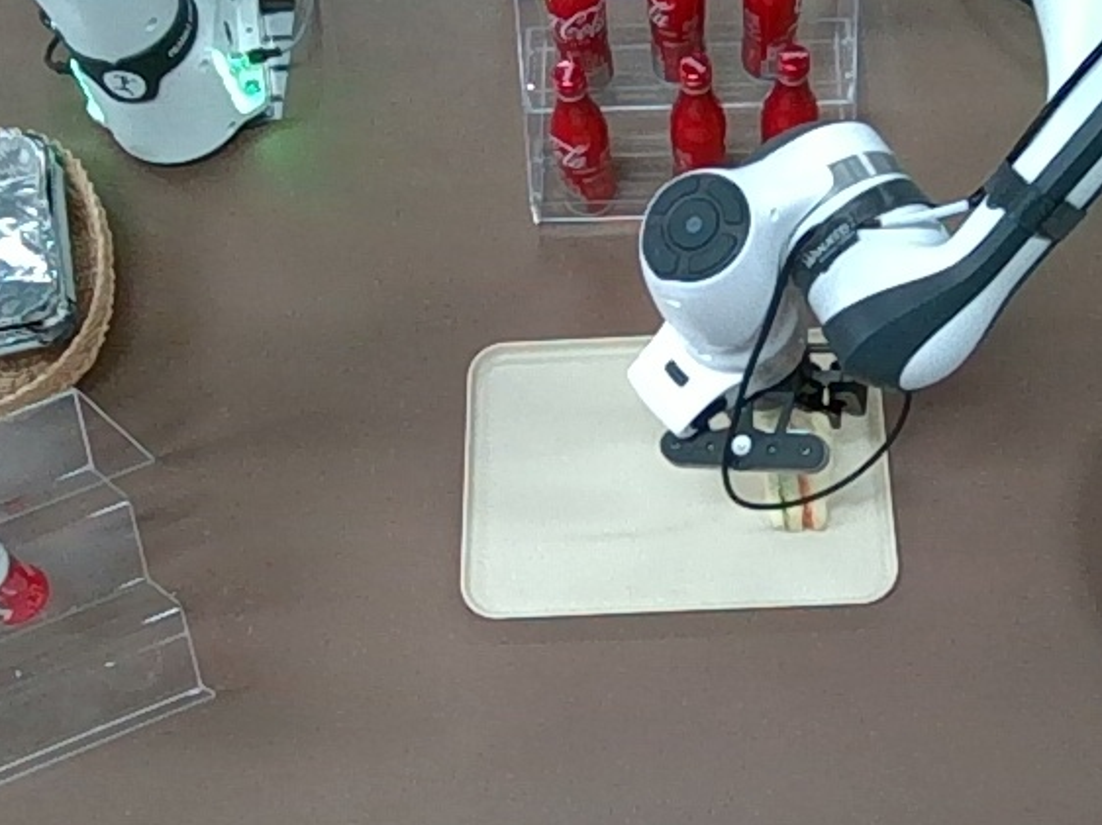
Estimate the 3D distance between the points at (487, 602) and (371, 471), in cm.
16.8
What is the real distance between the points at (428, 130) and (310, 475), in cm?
38.5
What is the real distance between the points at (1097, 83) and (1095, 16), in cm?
3.3
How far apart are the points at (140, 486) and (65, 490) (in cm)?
6.7
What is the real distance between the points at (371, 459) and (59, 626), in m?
0.298
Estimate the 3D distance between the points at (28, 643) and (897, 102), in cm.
94.9
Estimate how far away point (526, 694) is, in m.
1.078
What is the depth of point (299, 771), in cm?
106.1
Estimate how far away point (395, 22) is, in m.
1.363
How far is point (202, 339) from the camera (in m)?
1.227
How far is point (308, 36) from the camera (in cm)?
135.3
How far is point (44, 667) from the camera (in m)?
1.104
